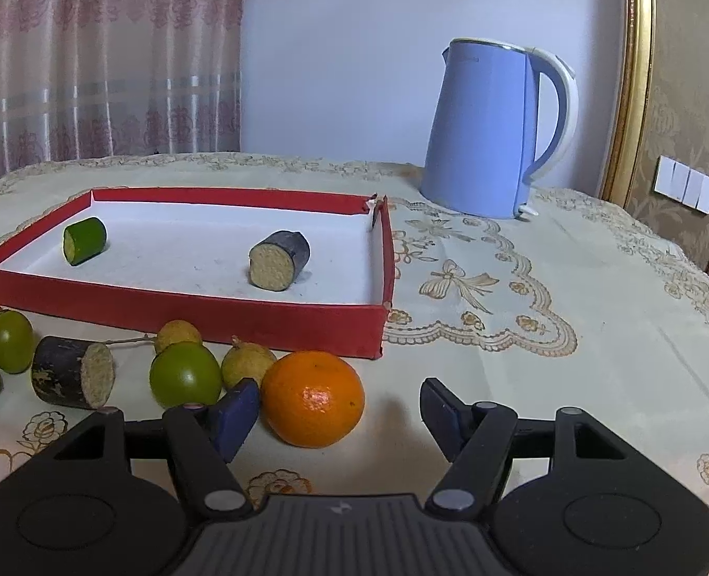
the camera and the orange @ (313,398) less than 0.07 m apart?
no

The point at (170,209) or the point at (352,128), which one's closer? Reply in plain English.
The point at (170,209).

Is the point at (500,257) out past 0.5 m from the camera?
no

